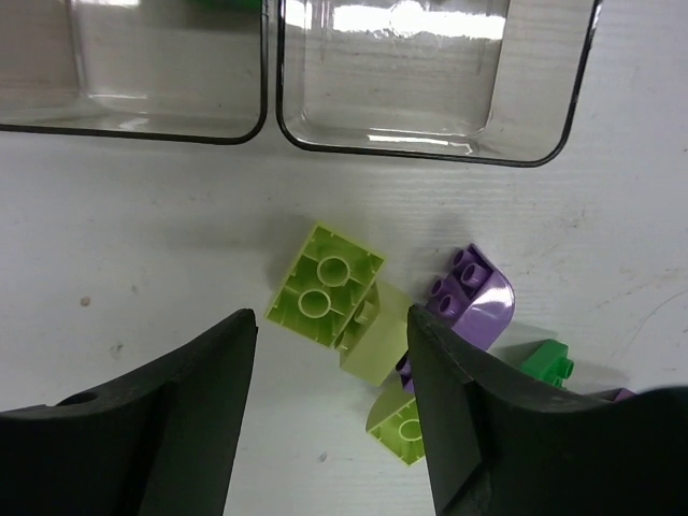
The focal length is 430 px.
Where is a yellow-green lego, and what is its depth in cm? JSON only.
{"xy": [333, 273], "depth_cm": 16.9}
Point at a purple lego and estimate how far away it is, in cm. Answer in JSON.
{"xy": [471, 300], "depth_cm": 16.3}
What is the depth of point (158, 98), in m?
0.16
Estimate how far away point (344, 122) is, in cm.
16.7
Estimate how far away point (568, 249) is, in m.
0.19
